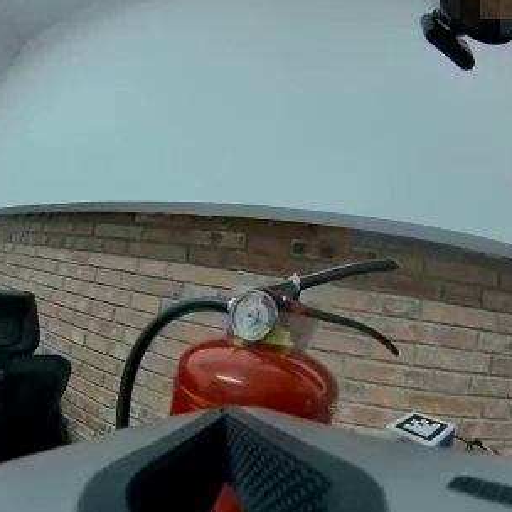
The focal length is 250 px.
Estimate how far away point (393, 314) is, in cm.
58.0
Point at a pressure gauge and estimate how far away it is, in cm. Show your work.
Pixel: (253, 315)
Endpoints: (254, 290), (254, 341)
Size in the image = 341 - 290 = 51 px
True size ≈ 3.7 cm
Distance = focal length * true size / size in the image = 250 * 3.7 / 51 = 18.1 cm
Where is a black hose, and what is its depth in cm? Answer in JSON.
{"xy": [179, 309], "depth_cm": 23.7}
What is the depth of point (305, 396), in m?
0.150
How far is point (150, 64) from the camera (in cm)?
77.3
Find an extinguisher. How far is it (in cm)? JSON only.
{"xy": [261, 366], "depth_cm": 16.2}
